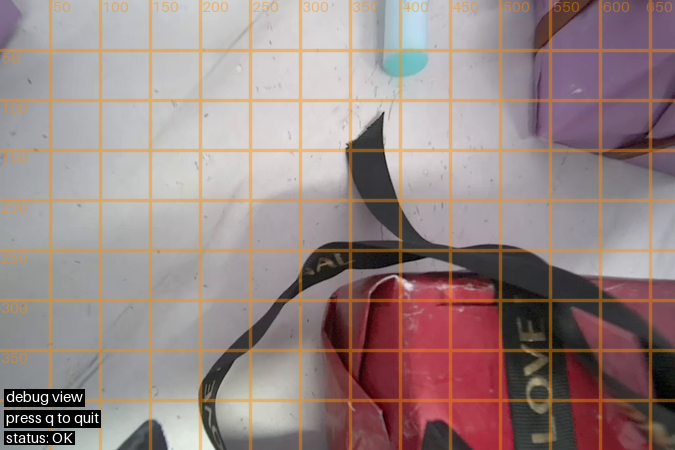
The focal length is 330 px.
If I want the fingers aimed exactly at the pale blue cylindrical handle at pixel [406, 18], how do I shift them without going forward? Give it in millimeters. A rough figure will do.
right: 61 / up: 113
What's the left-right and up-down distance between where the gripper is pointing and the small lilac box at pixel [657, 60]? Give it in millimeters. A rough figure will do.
right: 176 / up: 92
